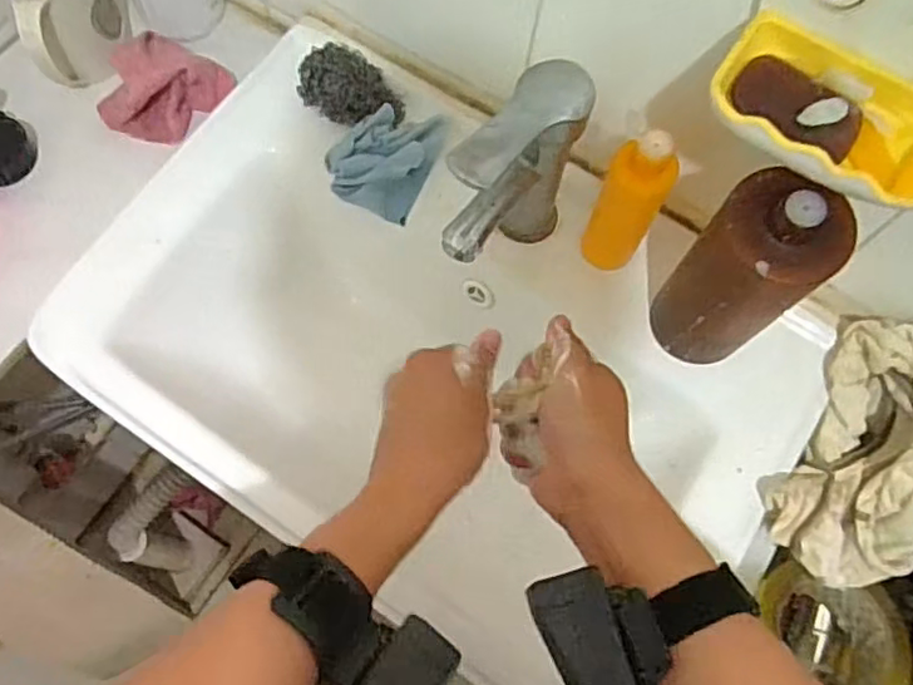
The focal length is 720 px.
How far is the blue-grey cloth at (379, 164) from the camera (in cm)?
54.5
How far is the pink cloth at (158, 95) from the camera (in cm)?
56.6
